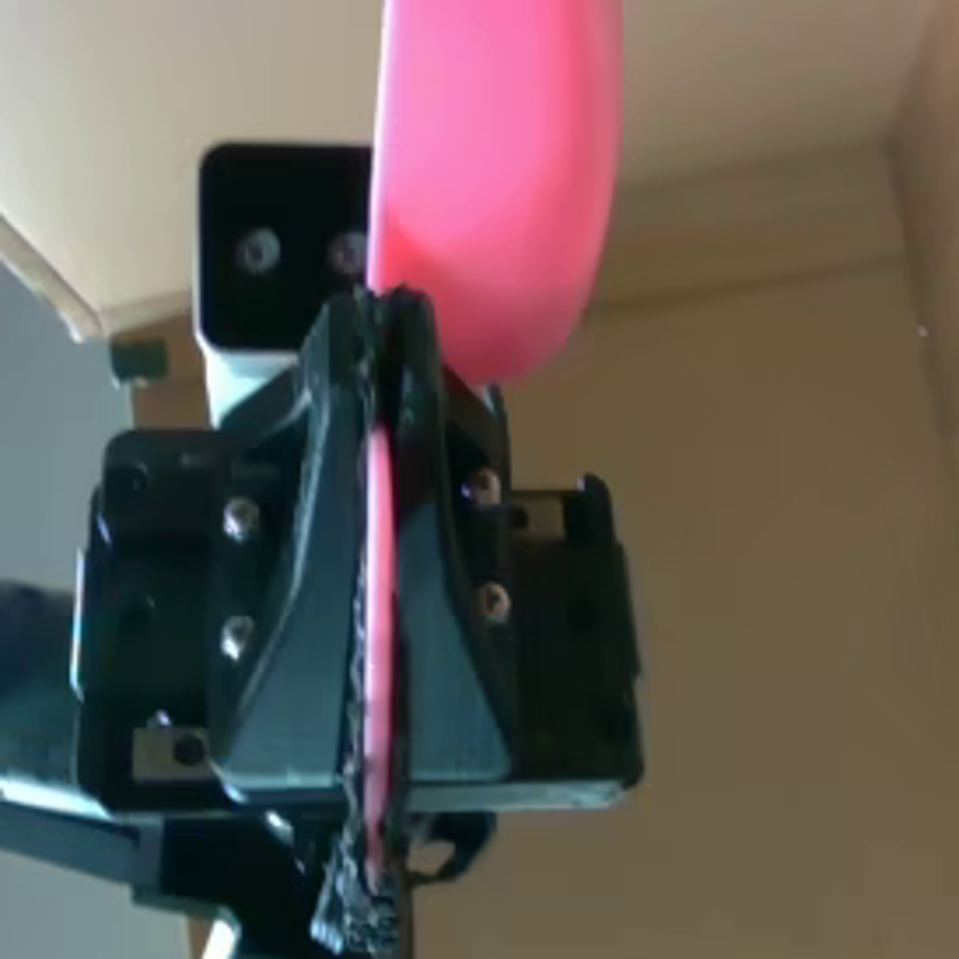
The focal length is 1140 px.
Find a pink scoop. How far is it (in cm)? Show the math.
Position in the image: (505, 82)
Opposite edges: (376, 180), (606, 196)
Apparent size = √((606 - 376)² + (196 - 180)²) = 231 px
True size ≈ 3.0 cm
Distance = focal length × true size / apparent size = 1140 × 3.0 / 231 = 14.8 cm
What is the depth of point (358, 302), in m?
0.13
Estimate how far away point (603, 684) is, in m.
0.20
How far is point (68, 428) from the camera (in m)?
2.48
